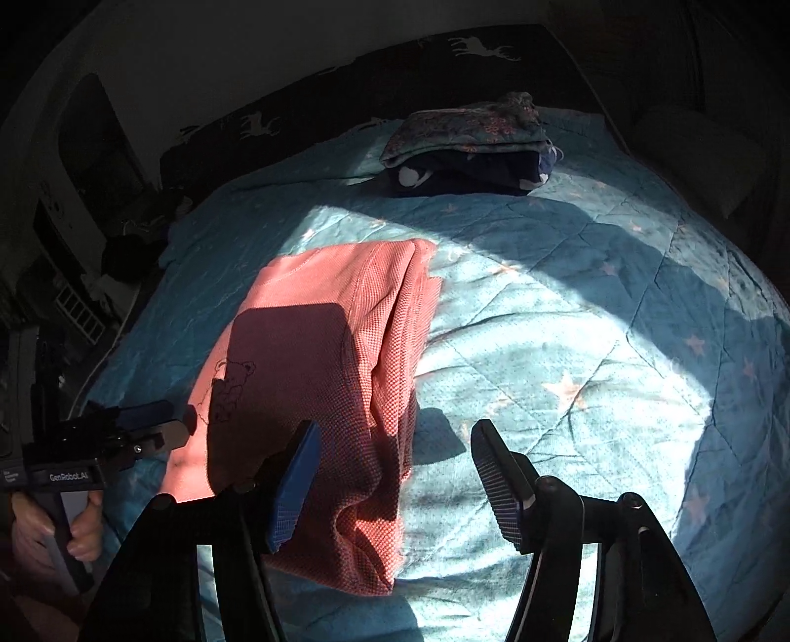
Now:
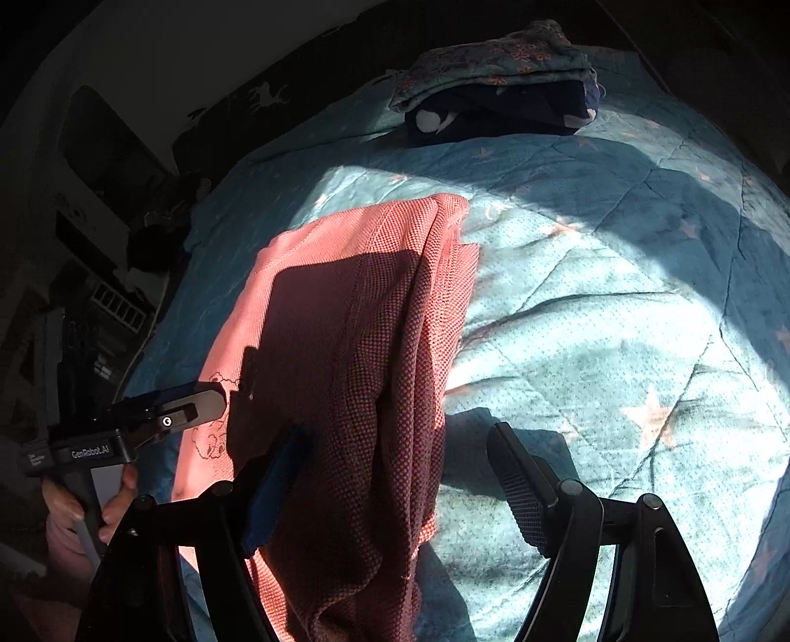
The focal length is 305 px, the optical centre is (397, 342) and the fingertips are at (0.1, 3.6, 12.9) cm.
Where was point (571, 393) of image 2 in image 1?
[505, 374]
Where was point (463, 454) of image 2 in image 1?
[429, 416]
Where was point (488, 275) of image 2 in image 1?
[447, 299]
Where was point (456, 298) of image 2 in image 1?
[424, 314]
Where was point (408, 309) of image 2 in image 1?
[391, 321]
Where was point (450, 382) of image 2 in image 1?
[418, 369]
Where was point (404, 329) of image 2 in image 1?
[389, 335]
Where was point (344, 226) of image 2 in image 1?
[338, 257]
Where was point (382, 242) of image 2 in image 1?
[374, 270]
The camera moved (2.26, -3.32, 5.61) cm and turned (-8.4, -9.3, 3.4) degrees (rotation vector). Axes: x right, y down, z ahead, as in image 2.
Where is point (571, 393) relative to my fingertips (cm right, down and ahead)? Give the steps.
In image 1: (505, 374)
Lens distortion: significant, but it mostly cancels in the depth
Without the rotation = (505, 374) rotated by (8.4, 9.3, -3.4) degrees = (565, 321)
Disparity in y = 321 − 393 = -72 px
Pixels from centre = 321 − 342 = -21 px
Depth = (focal length × move down − pixels from centre × move ahead) / disparity = (305 × (-3.32) − (-21) × 5.61) / (-72) = (-1012.6 − (-117.81)) / (-72) = -894.79 / (-72) = 12.4 cm
Right of the camera ≈ 8.1 cm
Down from the camera ≈ 2.3 cm
From the fingertips = (right, down, depth) − fingertips = (8.1, 2.3, 12.4) − (0.1, 3.6, 12.9) = (8.0, -1.3, -0.5) cm
Would the fingertips close on that exact spot? no
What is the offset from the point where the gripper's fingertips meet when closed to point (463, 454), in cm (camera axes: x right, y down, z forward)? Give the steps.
In image 1: (429, 416)
Lens distortion: small
Without the rotation = (429, 416) rotated by (8.4, 9.3, -3.4) degrees = (482, 368)
Disparity in y = 368 − 454 = -86 px
Pixels from centre = 368 − 342 = 26 px
Depth = (focal length × move down − pixels from centre × move ahead) / disparity = (305 × (-3.32) − 26 × 5.61) / (-86) = (-1012.6 − 145.86) / (-86) = -1158.46 / (-86) = 13.5 cm
Right of the camera ≈ 3.1 cm
Down from the camera ≈ 5.2 cm
From the fingertips = (right, down, depth) − fingertips = (3.1, 5.2, 13.5) − (0.1, 3.6, 12.9) = (3.0, 1.6, 0.6) cm
Would the fingertips close on that exact spot? maybe
